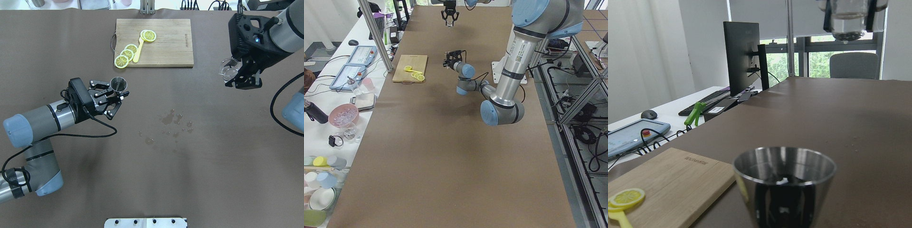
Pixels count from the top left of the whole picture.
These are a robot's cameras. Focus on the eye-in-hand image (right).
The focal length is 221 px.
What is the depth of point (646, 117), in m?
1.182
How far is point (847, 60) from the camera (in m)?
2.174
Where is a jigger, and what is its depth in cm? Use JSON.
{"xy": [783, 187], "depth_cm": 15.8}
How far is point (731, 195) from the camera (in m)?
0.435
